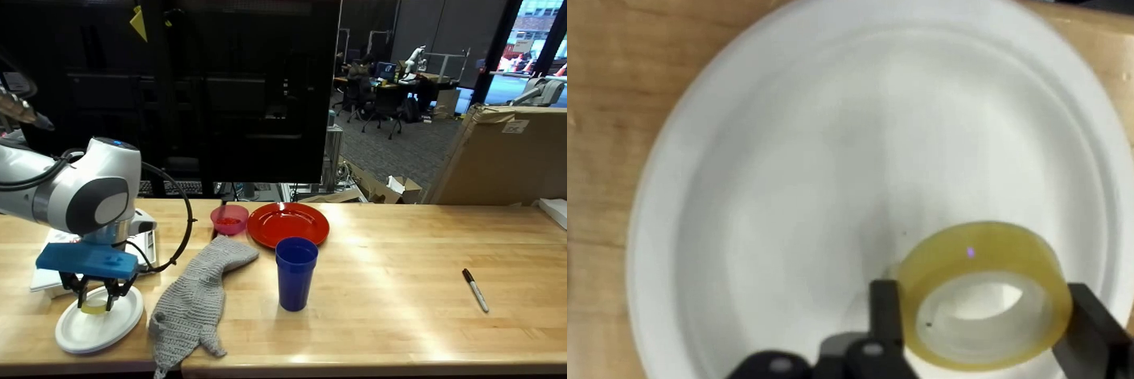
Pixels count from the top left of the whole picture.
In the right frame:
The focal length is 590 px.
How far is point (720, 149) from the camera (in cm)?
14.5
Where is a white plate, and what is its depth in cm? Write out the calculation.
Location: (841, 126)
Edge pixels: (629, 234), (1119, 121)
Size in pixels = √((1119 - 629)² + (234 - 121)²) = 503 px
Physical size ≈ 14.2 cm
Depth = focal length × physical size / size in pixels = 590 × 14.2 / 503 = 16.7 cm
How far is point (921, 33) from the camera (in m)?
0.157
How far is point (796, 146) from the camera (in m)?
0.160
